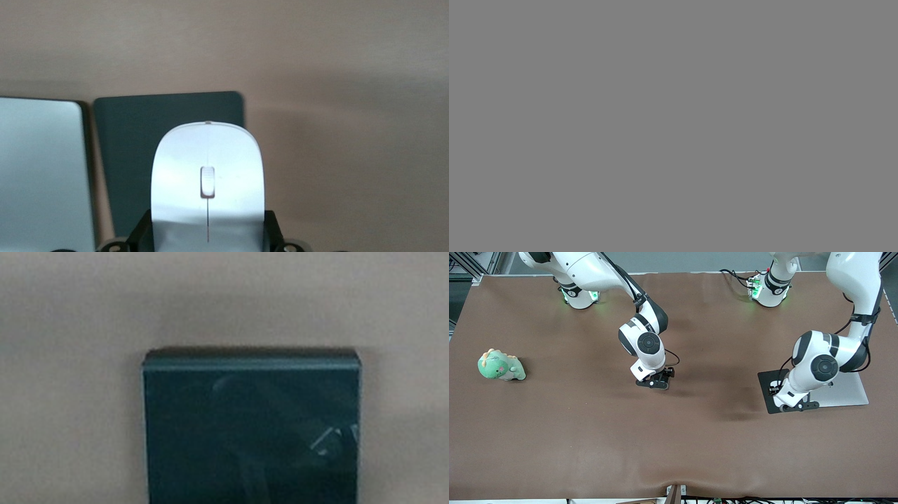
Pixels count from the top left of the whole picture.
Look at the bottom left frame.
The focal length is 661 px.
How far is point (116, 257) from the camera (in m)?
0.217
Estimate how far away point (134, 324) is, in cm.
22.1
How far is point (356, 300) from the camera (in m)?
0.221
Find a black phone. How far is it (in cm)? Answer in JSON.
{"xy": [251, 468], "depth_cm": 21.4}
